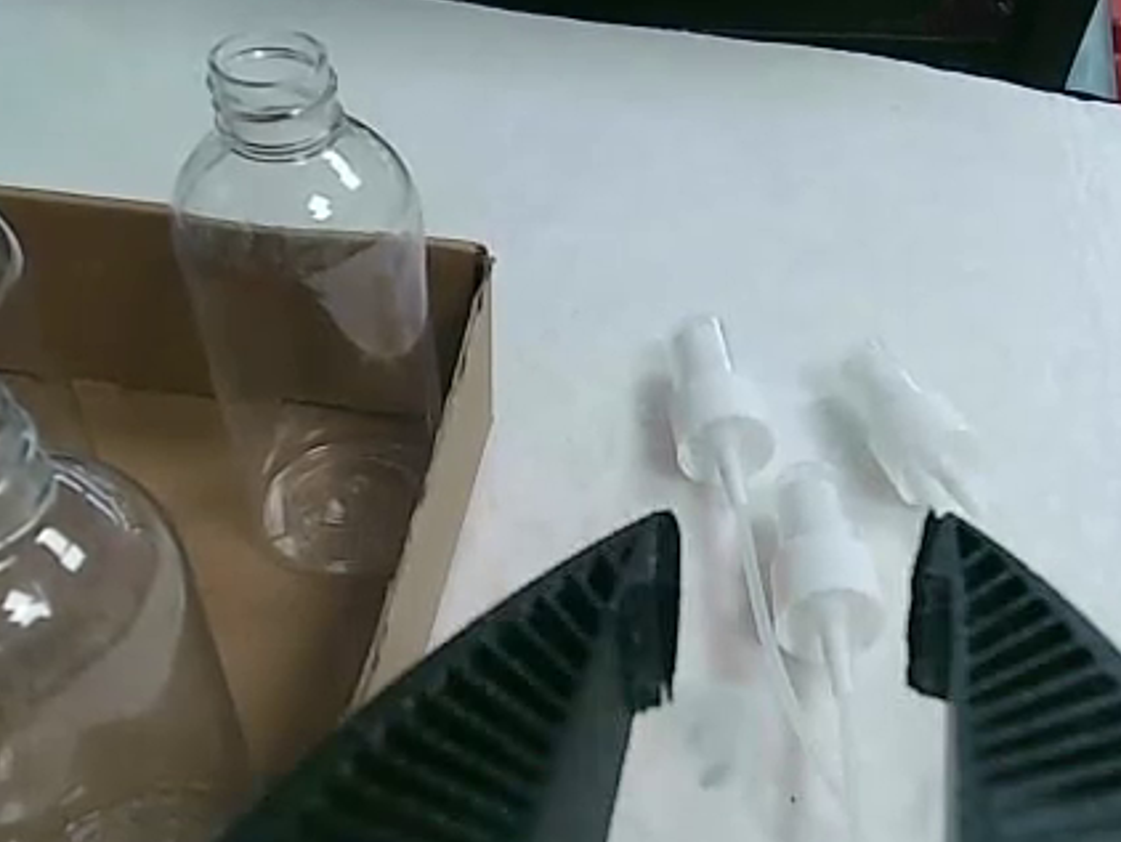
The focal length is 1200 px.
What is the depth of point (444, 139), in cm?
39.9
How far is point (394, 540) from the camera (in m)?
0.26
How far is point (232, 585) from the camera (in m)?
0.26
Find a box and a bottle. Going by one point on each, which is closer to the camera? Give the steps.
Box: at (309, 641), depth ≈ 24.7 cm
Bottle: at (298, 229), depth ≈ 19.9 cm
Comparison: 19.9 < 24.7
Closer to the camera: bottle
